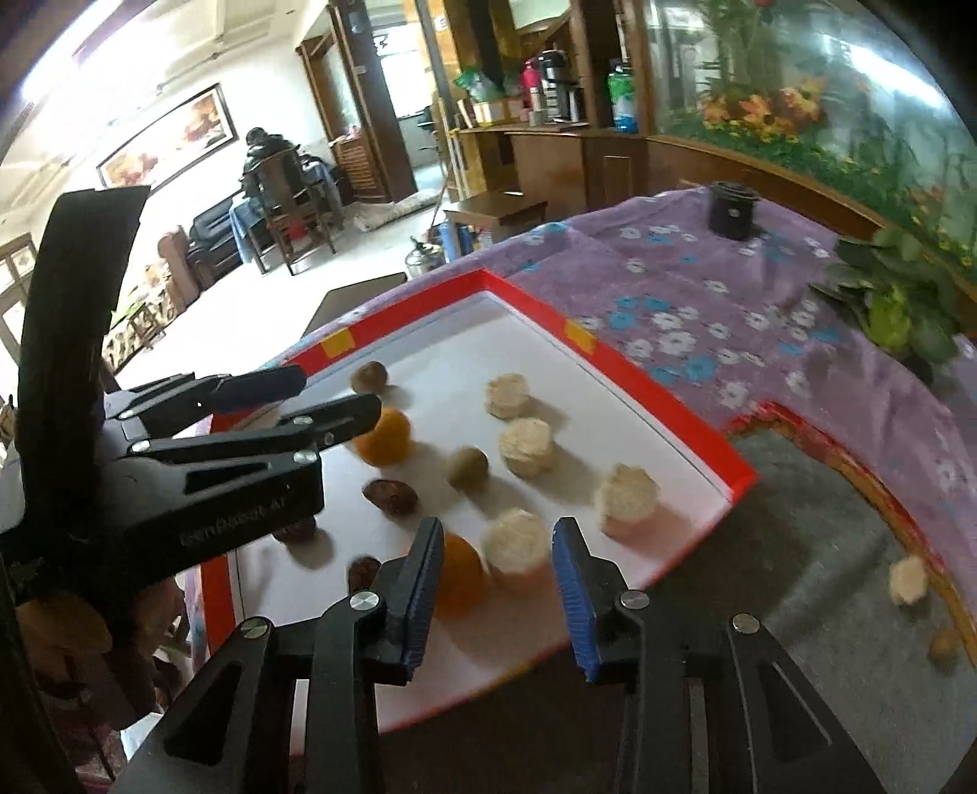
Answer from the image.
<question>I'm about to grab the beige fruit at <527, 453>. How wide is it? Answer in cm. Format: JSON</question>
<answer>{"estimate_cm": 2.6}</answer>
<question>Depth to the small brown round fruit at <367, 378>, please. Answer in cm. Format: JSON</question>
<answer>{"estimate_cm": 23.6}</answer>
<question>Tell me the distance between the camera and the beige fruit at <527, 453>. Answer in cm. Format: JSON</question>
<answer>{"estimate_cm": 17.5}</answer>
